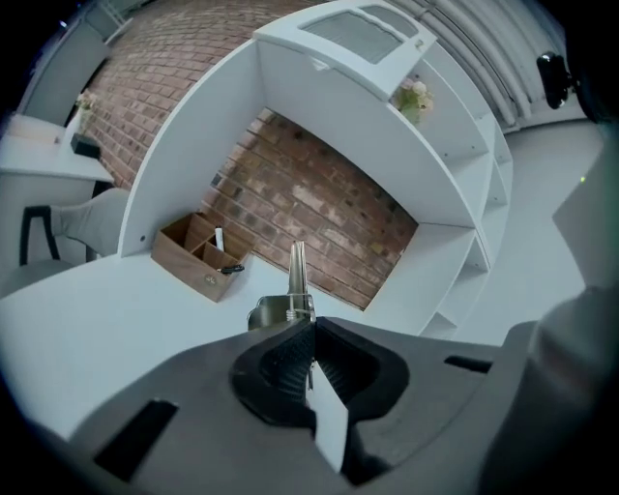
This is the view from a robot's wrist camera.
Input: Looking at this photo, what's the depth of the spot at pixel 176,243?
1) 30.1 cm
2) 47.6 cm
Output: 1
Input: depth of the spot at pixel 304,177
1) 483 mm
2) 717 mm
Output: 1
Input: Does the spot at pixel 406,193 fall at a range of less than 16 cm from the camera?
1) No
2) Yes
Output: 1
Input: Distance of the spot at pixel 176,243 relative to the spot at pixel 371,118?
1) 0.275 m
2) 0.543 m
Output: 2
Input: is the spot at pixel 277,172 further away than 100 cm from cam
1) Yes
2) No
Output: 2
